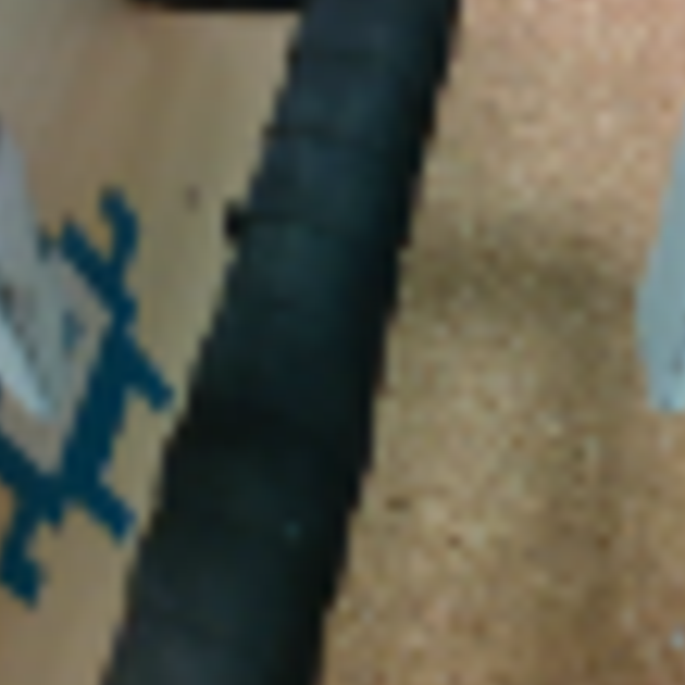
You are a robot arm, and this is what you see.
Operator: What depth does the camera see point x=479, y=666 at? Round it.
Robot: 33 cm.
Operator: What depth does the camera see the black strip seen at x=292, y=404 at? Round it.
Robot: 21 cm.
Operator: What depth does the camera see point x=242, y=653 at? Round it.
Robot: 19 cm.
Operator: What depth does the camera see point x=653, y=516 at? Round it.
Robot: 33 cm.
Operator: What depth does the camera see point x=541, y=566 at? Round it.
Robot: 33 cm.
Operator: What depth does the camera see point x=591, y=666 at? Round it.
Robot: 32 cm.
